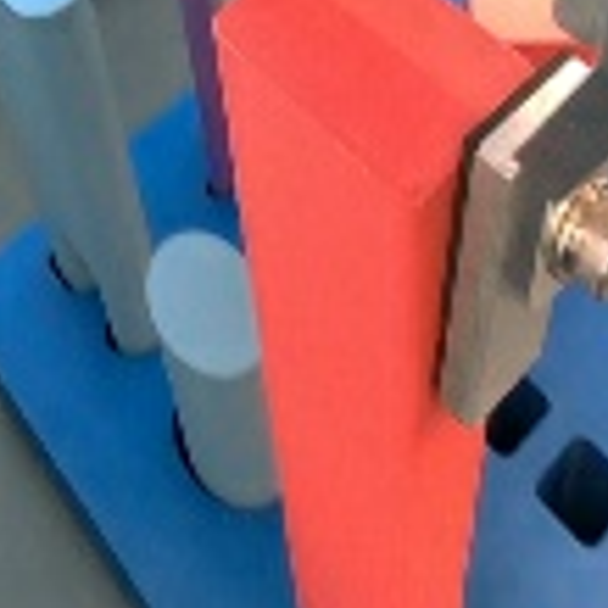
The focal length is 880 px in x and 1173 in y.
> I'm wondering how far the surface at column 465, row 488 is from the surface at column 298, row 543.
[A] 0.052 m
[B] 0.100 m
A
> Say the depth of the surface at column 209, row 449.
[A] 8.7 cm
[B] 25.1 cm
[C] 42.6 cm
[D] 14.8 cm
B
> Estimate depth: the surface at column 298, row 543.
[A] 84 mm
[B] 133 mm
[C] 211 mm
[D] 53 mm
C
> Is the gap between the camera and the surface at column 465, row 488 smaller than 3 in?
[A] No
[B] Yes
A
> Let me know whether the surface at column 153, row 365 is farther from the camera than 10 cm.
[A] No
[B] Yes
B
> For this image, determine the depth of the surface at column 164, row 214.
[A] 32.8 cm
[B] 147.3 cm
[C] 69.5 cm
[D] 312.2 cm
A
